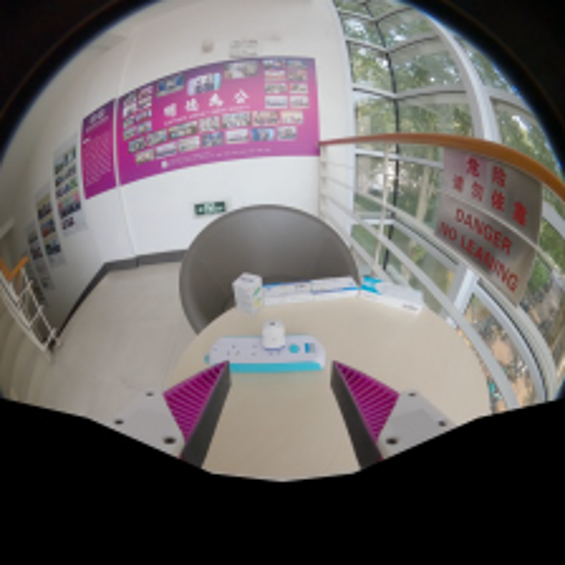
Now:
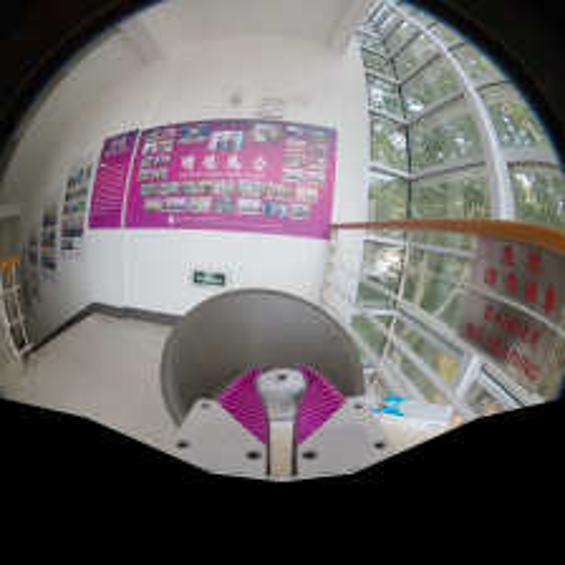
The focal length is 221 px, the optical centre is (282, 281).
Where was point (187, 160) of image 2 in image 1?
[169, 108]
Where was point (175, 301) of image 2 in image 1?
[181, 236]
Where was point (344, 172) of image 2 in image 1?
[327, 94]
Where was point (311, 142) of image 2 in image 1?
[289, 71]
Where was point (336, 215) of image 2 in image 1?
[324, 133]
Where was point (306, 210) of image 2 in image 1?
[293, 131]
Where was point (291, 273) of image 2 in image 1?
[287, 190]
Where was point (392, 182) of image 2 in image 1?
[381, 101]
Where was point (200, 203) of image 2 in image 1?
[189, 142]
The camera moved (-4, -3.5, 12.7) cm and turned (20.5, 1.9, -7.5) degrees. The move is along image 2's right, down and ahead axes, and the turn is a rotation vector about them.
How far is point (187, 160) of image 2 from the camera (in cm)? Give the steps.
Same point in image 1: (169, 108)
Lens distortion: too large to triangulate
Estimated depth ≈ 182.8 cm
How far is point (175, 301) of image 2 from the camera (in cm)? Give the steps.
Same point in image 1: (181, 236)
Lens distortion: too large to triangulate
Estimated depth ≈ 218.1 cm
